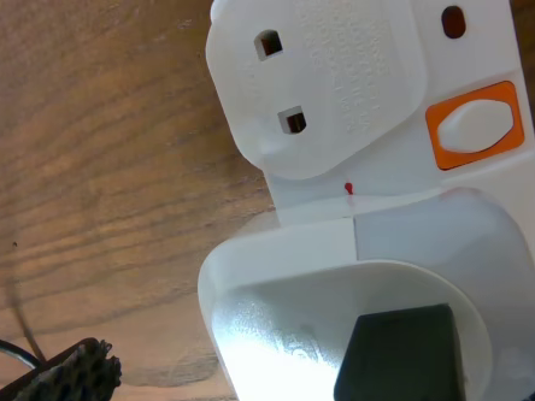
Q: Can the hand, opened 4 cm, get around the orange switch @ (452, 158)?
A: yes
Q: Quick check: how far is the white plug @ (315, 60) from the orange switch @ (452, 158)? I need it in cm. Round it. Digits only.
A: 4
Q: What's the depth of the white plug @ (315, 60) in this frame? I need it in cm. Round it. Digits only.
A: 9
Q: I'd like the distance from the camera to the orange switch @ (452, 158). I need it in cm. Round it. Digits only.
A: 9
